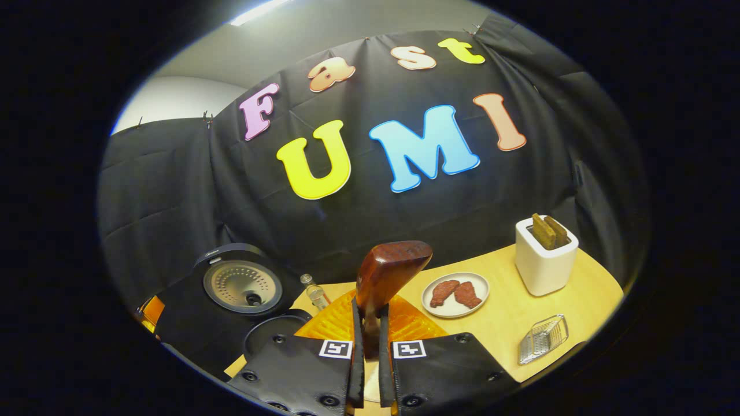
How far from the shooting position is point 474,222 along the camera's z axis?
67.4cm

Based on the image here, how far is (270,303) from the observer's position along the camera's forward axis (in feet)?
1.237

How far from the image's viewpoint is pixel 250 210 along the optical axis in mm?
881

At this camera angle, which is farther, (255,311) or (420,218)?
(420,218)

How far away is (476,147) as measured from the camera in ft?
2.030

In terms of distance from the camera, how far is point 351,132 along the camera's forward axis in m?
0.718

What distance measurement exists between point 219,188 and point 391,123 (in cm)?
113.8

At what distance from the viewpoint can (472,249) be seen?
0.695 metres

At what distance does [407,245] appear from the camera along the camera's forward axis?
83 millimetres

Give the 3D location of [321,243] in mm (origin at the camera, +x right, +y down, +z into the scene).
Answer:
(-234, 171, 827)

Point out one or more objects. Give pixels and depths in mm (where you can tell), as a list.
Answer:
- little glass bottle (316, 294)
- cooker lid (243, 285): 346 mm
- holder (543, 256)
- spoon bowl (391, 275): 77 mm
- small plate (455, 295): 455 mm

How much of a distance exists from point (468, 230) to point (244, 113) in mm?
1486

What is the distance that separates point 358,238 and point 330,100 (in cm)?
73.8

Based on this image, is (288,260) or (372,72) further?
(288,260)

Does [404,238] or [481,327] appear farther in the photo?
[404,238]

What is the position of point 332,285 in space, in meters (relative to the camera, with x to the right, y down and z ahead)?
(-0.178, 0.389, 0.778)

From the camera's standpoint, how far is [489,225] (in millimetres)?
661

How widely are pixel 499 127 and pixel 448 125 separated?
0.242 metres
